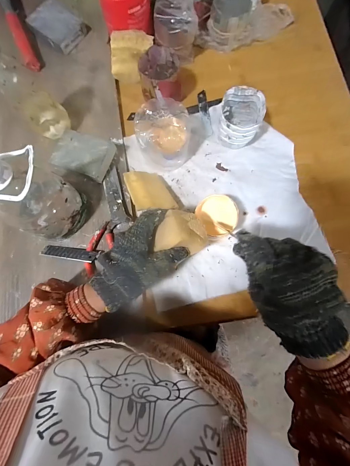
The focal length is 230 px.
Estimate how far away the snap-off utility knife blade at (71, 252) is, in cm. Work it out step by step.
Edge pixels: (43, 248), (97, 258)
Real size ≈ 9.2 cm
Size in the image = √((97 - 43)² + (258 - 248)²) = 55 px
Depth = focal length · real size / size in the image = 230 · 9.2 / 55 = 38.5 cm
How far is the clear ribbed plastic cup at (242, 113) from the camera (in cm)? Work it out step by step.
Edge pixels: (239, 86), (239, 148)
Real size ≈ 10.6 cm
Size in the image = 148 - 86 = 62 px
Depth = focal length · real size / size in the image = 230 · 10.6 / 62 = 39.3 cm
